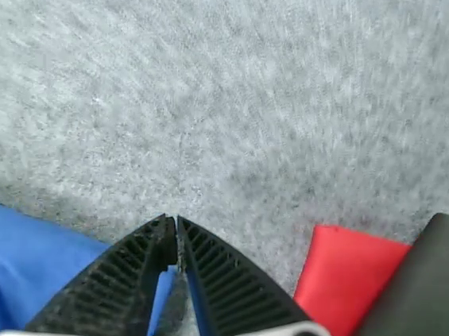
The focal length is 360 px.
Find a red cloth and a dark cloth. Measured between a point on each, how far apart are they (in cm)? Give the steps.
Red cloth: at (350, 266), depth: about 14.9 cm
Dark cloth: at (418, 310), depth: about 13.3 cm
Offset across the image: about 2.2 cm
Depth offset = 14.9 - 13.3 = 1.6 cm
Total distance = sqrt(offset across the image^2 + depth offset^2) = sqrt(2.2^2 + 1.6^2) = 2.7 cm
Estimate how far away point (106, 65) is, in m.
0.155
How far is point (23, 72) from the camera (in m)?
0.156
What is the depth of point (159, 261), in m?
0.120
